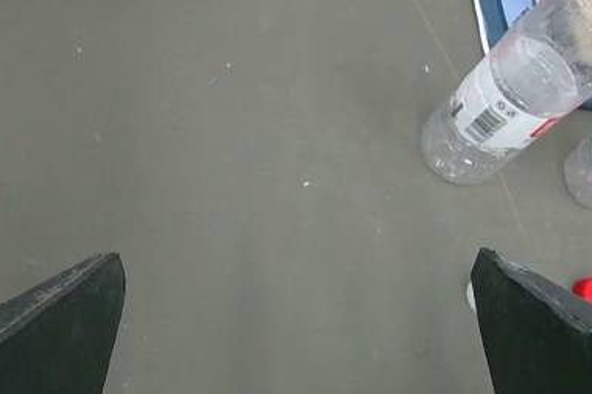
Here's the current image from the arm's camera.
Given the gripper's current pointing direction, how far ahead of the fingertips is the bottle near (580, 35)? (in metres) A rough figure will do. 0.19
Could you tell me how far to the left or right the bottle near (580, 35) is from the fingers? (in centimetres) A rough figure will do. right: 15
